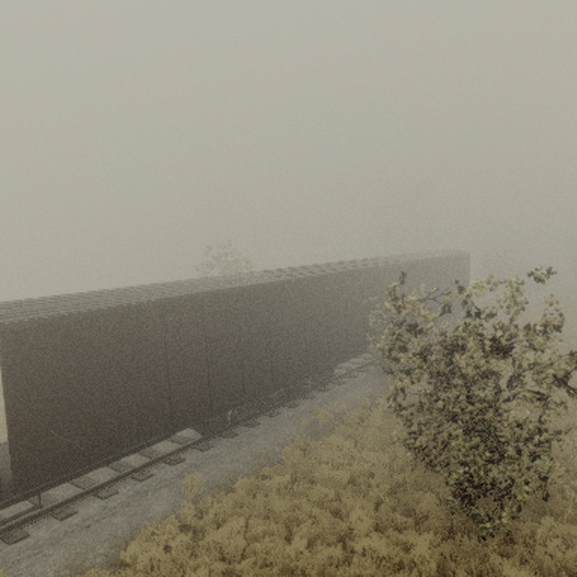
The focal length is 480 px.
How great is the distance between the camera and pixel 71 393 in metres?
11.1

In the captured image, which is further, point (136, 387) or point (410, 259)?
point (410, 259)

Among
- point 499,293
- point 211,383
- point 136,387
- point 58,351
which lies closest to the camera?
point 58,351

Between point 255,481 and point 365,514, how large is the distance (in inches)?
130

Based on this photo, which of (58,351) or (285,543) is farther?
(58,351)

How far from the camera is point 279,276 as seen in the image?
1700cm

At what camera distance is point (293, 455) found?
14.1 metres

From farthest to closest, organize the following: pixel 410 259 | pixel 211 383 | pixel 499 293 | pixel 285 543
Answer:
pixel 499 293 > pixel 410 259 > pixel 211 383 > pixel 285 543

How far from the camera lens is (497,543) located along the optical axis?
31.5 feet

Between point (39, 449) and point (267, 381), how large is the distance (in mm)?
7038

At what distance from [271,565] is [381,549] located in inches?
90.8

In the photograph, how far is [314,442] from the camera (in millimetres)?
15212

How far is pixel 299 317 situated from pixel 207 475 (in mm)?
6084

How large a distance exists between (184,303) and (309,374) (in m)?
6.21

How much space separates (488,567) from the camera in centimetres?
917

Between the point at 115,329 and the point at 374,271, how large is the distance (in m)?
12.4

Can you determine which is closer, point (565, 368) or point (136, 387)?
point (565, 368)

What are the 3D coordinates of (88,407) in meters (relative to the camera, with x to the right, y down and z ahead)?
(-4.52, 2.71, 11.43)
